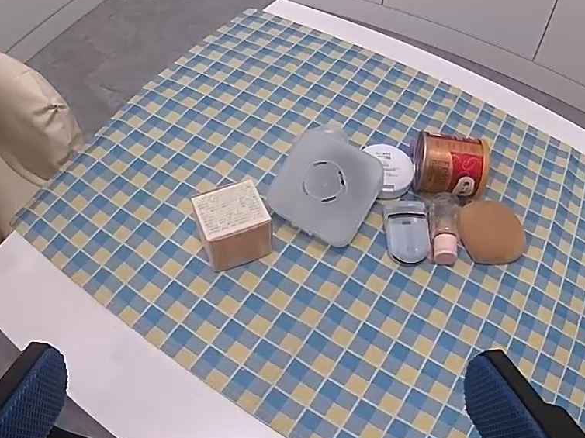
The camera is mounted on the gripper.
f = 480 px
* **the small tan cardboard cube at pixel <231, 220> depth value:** 34.8 centimetres
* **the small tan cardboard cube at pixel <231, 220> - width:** 5.3 centimetres
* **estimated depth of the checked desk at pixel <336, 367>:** 33.4 centimetres
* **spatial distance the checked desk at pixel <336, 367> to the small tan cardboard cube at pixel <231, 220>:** 13.2 centimetres
